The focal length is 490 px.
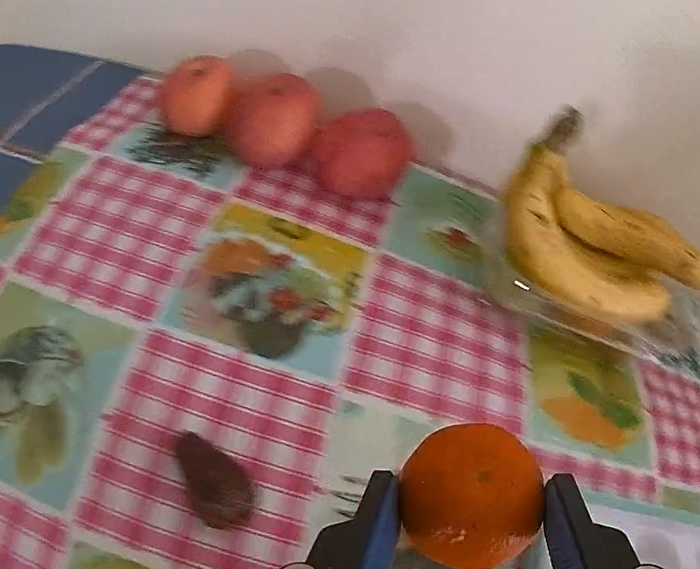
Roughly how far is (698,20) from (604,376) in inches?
12.54

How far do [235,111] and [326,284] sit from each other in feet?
0.533

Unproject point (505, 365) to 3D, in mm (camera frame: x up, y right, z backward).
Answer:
(-56, 108, -322)

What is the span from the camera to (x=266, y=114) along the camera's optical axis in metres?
0.354

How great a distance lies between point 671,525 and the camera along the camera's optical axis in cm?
25.6

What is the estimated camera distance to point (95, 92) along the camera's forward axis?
410 mm

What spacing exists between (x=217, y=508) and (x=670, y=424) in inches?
13.77

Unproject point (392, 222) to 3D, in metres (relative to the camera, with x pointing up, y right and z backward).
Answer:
(0.050, 0.033, -0.392)

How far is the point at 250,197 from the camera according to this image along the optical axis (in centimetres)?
36.6

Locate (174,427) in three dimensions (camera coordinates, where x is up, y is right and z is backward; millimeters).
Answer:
(-74, -100, -247)

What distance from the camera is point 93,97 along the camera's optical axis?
404 mm

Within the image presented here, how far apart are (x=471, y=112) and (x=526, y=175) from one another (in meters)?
0.118

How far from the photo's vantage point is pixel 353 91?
426mm

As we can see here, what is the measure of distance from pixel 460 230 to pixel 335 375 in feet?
0.617

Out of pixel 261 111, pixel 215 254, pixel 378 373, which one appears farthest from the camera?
pixel 261 111

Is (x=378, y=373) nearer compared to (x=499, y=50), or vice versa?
(x=378, y=373)

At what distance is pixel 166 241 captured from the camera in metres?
0.316

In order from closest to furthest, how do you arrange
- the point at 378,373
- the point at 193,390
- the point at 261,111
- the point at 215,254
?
1. the point at 193,390
2. the point at 378,373
3. the point at 215,254
4. the point at 261,111

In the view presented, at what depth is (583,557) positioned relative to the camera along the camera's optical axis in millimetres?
67

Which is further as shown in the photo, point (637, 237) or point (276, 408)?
point (637, 237)

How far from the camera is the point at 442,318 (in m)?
0.335

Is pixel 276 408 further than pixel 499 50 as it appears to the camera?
No

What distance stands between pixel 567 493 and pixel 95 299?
0.286 metres
